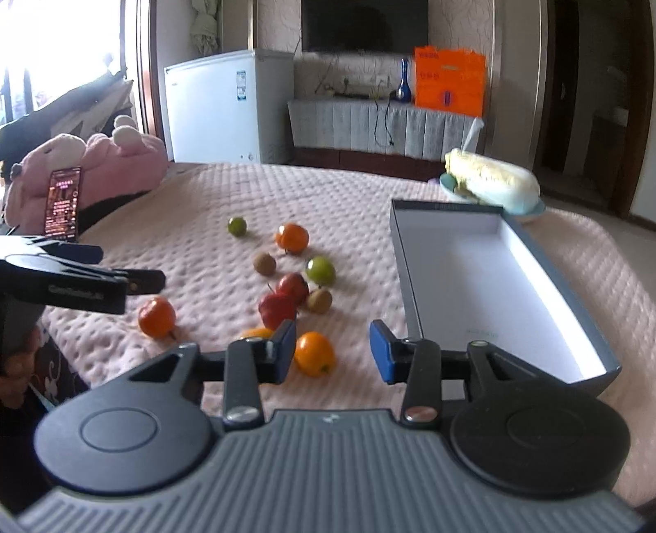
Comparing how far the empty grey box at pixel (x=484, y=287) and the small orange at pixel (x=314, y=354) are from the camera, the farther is the empty grey box.
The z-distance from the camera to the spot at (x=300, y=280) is 29.0 centimeters.
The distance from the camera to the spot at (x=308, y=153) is 201.9 centimeters.
